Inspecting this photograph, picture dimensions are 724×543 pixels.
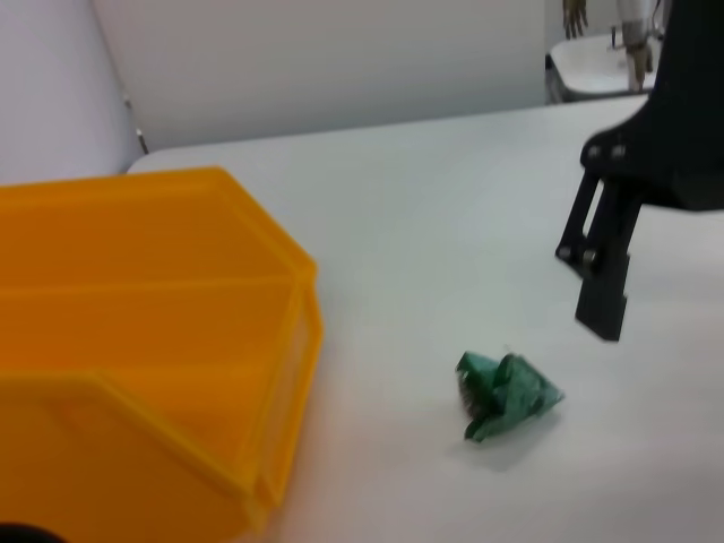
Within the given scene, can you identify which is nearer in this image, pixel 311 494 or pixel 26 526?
pixel 26 526

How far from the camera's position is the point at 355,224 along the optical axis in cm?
49.2

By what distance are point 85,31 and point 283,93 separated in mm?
180

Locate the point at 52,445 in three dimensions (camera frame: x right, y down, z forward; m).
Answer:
(-0.107, 0.061, 0.246)

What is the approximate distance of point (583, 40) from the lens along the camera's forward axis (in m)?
2.01

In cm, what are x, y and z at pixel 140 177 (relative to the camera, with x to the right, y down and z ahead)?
(-10.1, -4.6, 32.9)

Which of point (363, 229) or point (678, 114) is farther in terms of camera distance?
point (363, 229)

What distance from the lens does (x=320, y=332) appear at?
352 millimetres

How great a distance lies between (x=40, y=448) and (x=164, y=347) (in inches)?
5.26

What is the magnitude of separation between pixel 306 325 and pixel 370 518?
9.5cm

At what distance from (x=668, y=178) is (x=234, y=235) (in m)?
0.20

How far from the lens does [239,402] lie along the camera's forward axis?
36.3cm

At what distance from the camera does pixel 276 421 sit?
0.925ft

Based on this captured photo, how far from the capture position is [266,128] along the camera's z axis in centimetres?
67.6

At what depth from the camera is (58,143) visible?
1.834ft

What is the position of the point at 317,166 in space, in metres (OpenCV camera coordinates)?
(-0.031, -0.090, 0.577)

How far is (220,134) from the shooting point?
684 mm

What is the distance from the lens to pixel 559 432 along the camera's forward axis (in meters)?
0.32

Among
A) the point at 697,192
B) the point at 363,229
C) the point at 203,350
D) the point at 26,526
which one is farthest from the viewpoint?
the point at 363,229

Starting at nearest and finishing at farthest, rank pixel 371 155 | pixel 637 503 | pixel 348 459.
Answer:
pixel 637 503
pixel 348 459
pixel 371 155

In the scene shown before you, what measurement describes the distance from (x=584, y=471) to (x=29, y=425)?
0.22 meters

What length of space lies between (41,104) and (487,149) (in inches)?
13.76

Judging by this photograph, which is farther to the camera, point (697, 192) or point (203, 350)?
point (203, 350)
